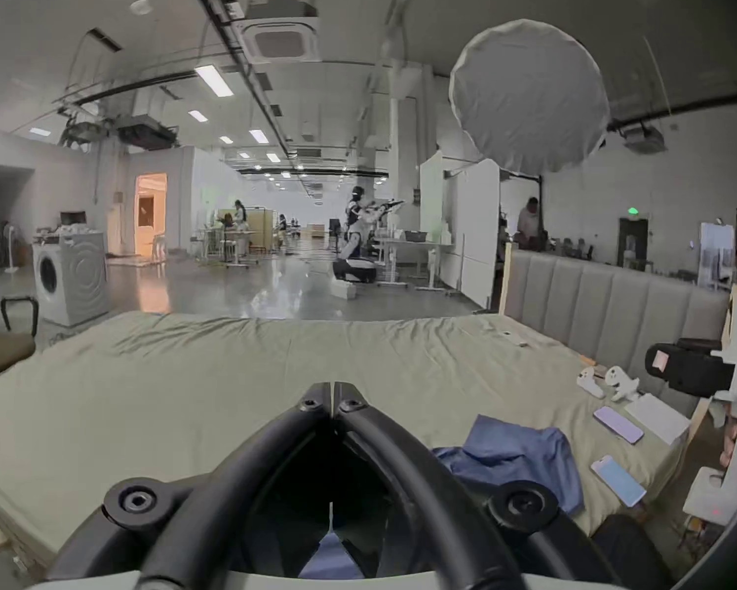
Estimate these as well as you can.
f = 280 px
In three-dimensional space, how far apart are the spot at (347, 131) and the spot at (312, 344)?
1) 15.3 ft 2) 27.3 ft
2)

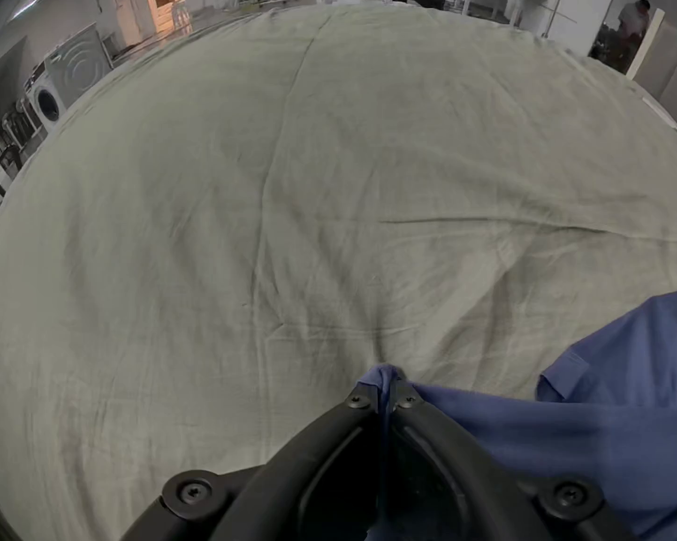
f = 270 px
In three-dimensional space, how far apart are the spot at (291, 54) and the spot at (585, 164)?
1) 0.6 ft 2) 1.1 ft 3) 0.3 ft
2)

